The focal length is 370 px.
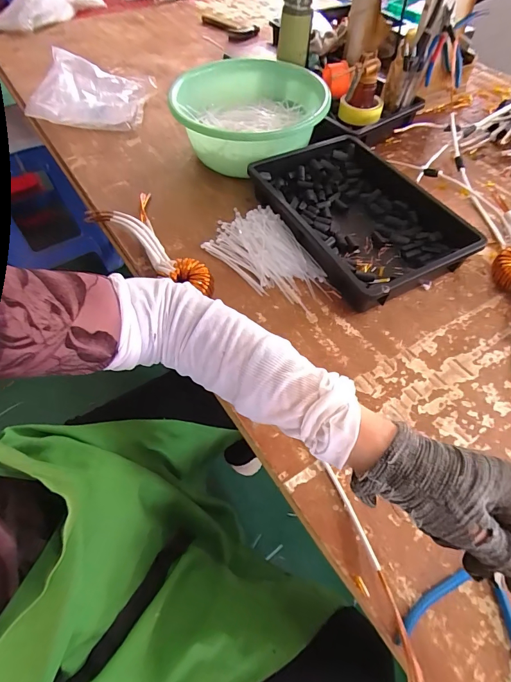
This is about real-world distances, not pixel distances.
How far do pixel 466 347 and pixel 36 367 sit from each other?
0.540 metres

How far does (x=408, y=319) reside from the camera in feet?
1.857

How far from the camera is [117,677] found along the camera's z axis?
38.3 cm

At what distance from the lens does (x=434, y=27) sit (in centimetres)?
79.5

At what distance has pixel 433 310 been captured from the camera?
22.70 inches

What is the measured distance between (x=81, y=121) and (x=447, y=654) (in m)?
1.101

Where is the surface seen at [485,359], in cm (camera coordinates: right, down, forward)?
(32.8, 2.6, 52.5)

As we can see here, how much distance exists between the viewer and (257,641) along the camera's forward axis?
450 mm

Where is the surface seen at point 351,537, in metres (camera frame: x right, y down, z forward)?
(0.103, 0.212, 0.395)

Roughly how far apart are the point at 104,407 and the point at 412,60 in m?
0.922

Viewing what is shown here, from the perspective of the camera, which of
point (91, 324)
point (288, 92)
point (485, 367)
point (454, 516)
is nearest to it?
point (454, 516)

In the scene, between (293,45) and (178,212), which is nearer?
(178,212)

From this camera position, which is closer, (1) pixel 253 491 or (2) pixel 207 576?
(2) pixel 207 576

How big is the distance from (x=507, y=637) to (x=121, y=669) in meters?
0.391

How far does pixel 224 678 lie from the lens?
42.8cm

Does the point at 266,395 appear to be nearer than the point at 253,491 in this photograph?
Yes

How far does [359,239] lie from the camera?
0.654m

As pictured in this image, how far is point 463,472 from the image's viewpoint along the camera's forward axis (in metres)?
0.230

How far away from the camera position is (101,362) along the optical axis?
0.968ft

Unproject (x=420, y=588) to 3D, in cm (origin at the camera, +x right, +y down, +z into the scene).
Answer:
(16.7, 25.0, 37.1)

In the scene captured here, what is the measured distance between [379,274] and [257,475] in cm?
72.7

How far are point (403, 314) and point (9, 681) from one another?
57.8cm

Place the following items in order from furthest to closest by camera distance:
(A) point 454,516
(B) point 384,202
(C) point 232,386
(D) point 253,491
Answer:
(D) point 253,491, (B) point 384,202, (C) point 232,386, (A) point 454,516
